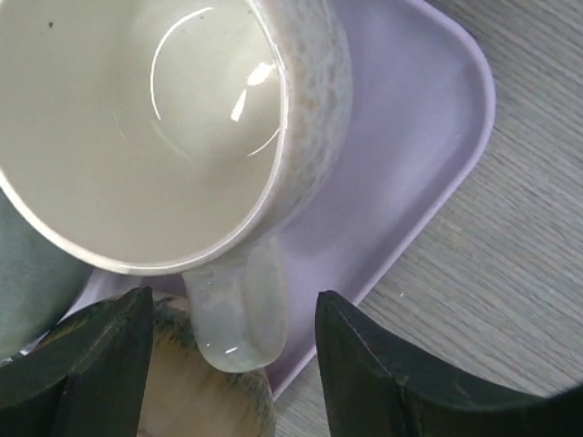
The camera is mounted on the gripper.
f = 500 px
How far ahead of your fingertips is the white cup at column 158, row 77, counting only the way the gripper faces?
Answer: roughly 88 millimeters
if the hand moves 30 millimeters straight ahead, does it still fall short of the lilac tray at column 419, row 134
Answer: yes
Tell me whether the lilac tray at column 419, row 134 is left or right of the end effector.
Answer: right
